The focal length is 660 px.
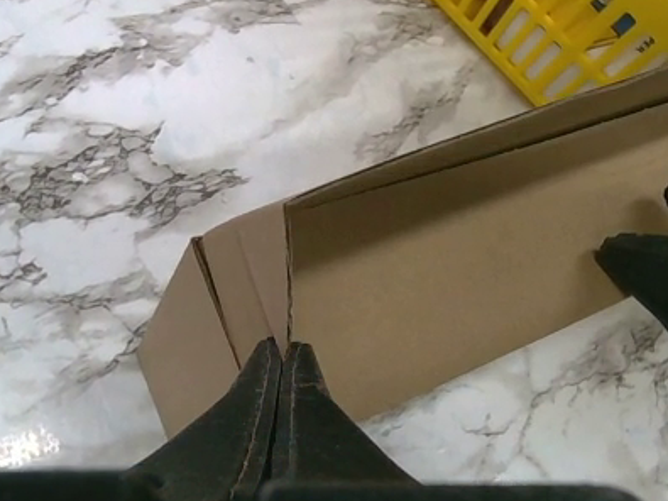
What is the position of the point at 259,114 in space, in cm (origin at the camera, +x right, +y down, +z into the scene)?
(-4.5, -8.2, 40.3)

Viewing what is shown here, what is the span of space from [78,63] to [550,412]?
1.135 feet

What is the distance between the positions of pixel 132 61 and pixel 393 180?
249mm

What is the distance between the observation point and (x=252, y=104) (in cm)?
40.3

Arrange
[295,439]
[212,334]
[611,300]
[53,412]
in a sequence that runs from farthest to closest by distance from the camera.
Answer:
[53,412] > [611,300] > [212,334] > [295,439]

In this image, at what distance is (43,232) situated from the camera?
336 mm

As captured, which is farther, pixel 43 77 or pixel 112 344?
pixel 43 77

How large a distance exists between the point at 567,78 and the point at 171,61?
250 millimetres

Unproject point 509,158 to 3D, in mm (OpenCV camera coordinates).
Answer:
(57, -30, 218)

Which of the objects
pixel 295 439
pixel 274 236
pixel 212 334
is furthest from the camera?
pixel 212 334

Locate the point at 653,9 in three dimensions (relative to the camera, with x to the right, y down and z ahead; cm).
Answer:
(17.2, -12.9, 36.4)

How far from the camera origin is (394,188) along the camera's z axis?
199mm

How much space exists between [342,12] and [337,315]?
323mm

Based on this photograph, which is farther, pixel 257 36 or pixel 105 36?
pixel 257 36

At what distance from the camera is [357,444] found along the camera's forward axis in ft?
0.289

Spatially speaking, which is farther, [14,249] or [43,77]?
[43,77]

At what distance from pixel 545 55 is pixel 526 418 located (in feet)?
0.759

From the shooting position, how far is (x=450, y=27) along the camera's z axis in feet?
1.571

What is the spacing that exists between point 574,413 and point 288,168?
0.232 meters

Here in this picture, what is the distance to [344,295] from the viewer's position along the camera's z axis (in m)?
0.183

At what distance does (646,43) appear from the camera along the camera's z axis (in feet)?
1.264

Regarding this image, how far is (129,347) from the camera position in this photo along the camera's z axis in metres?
0.332

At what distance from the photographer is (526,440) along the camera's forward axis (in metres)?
0.393
